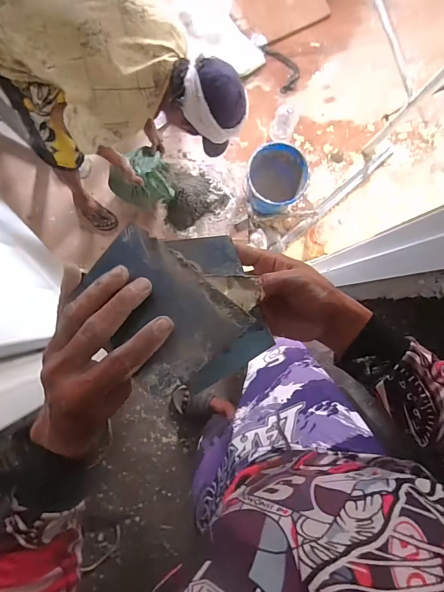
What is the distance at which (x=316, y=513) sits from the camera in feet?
0.823

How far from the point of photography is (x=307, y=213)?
159.4 cm

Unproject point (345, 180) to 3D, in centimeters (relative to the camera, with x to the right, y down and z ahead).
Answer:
(59.6, -55.9, 164.6)

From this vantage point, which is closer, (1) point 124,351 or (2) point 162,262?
(1) point 124,351

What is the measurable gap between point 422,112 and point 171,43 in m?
1.416

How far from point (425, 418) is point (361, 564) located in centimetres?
18.3

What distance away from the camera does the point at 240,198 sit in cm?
161.6

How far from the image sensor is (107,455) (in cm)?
127.1

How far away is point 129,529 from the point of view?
1.242m

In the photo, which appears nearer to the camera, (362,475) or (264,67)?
(362,475)

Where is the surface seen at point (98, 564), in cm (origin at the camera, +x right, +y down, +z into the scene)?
(-45.1, 98.2, 124.1)

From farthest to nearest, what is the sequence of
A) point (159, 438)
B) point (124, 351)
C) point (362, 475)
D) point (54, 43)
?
point (159, 438) → point (54, 43) → point (362, 475) → point (124, 351)

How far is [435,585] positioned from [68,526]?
289mm

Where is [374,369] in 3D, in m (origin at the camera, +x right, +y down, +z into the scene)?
(0.160, 0.077, 0.356)

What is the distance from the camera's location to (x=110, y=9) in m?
0.753

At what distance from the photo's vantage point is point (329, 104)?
168.3cm

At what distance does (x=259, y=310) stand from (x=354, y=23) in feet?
6.662

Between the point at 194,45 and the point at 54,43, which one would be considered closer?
the point at 54,43

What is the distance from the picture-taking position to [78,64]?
0.786m

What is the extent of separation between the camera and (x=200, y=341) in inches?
10.67

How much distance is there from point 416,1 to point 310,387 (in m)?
2.302

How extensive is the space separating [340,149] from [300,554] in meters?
1.730

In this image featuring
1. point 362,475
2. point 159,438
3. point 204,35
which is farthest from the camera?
point 204,35
